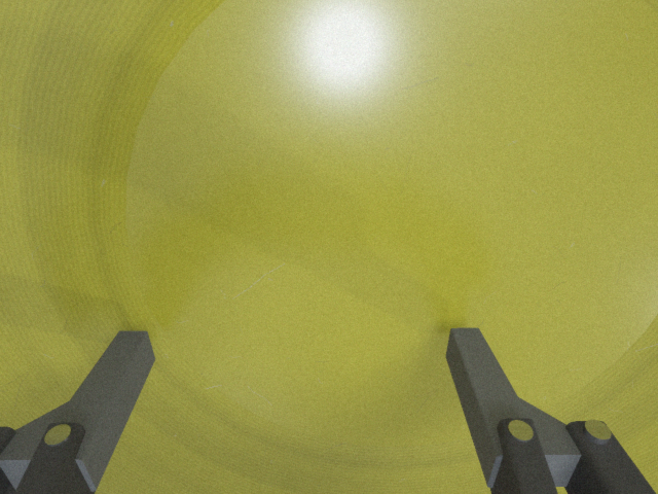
Please determine whether the spot at [582, 2] is closer to the camera than the spot at [332, 288]. True or false?
true
Work out how far the plate at [329, 228] is from the spot at [258, 39]. Reply in plain English.
Close to 0.045 meters.
Tell me the distance between the camera and the spot at [389, 307]. Reply in plain English.
Around 0.119 meters.
Checking: how far is the plate at [329, 228] from my camera right now? Reply in plain English.
Looks like 0.108 meters.
What distance separates the spot at [168, 176] from the camera? Reply in plain English.
It's 0.103 meters away.
How far from the camera would you say the spot at [185, 154] is? Reply in plain English.
Maybe 0.100 meters.
How long would a straight line from the spot at [168, 176] to the spot at [582, 2] be? Reply in plain English.
About 0.094 meters, straight-line.
